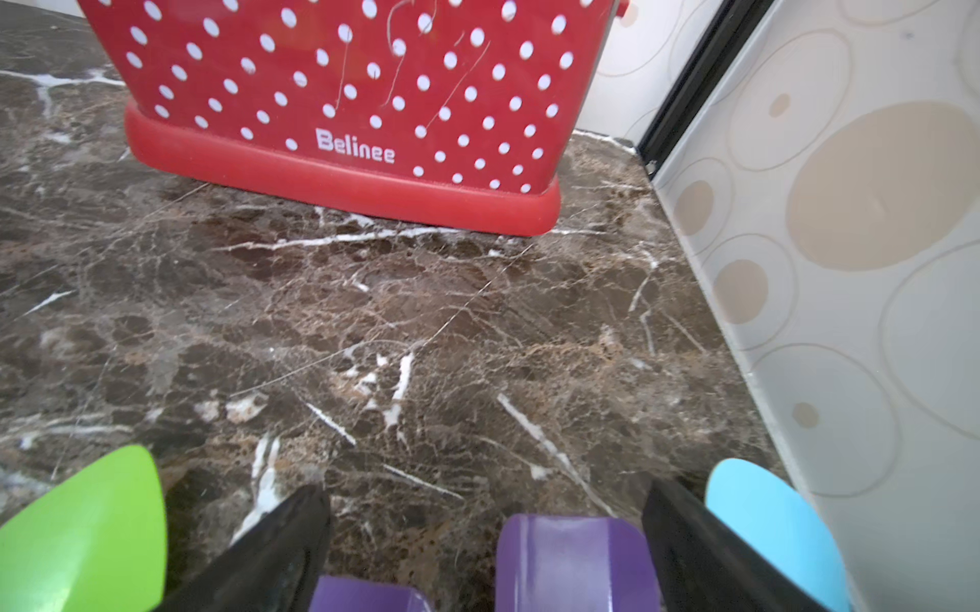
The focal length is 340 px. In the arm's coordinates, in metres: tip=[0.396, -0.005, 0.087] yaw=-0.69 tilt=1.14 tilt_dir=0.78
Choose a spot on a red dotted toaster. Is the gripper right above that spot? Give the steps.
Red dotted toaster: at (396, 109)
Going straight down, the gripper lands at: (451, 534)
Error right in the picture ≈ -0.056 m
Error up in the picture ≈ 0.169 m
Picture right, in the arm's axes = (cos(yaw), sin(yaw)) = (cos(-0.69), sin(-0.69)) = (0.771, -0.637)
Picture up, in the arm's axes = (-sin(yaw), cos(yaw)) = (0.637, 0.771)
Move = error right × picture right + error up × picture up = -0.056 × (0.771, -0.637) + 0.169 × (0.637, 0.771) = (0.064, 0.166) m
New position = tip + move = (0.396, -0.005) + (0.064, 0.166) = (0.460, 0.161) m
Length of the move = √(0.064² + 0.166²) = 0.178 m
Lined up (within 0.02 m)? 0.178 ≥ 0.02, so no
